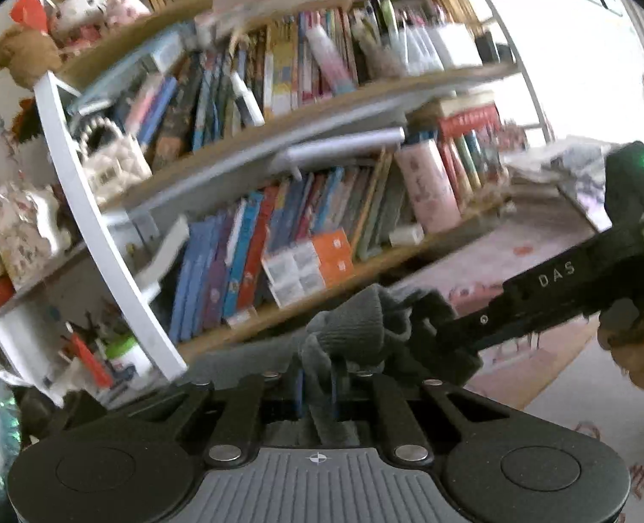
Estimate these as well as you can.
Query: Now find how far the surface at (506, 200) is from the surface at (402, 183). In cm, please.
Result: 22.7 centimeters.
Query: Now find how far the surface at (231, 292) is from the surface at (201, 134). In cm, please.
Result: 28.9 centimeters.
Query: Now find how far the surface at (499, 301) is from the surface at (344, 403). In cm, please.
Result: 10.9 centimeters.
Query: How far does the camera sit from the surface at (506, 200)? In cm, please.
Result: 57.6 centimeters.
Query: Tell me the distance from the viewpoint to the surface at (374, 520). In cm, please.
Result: 3.7 centimeters.
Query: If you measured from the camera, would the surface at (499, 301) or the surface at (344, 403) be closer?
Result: The surface at (344, 403).
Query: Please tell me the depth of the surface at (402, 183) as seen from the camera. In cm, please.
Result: 59.6 centimeters.
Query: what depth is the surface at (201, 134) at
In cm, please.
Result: 49.7 centimeters.
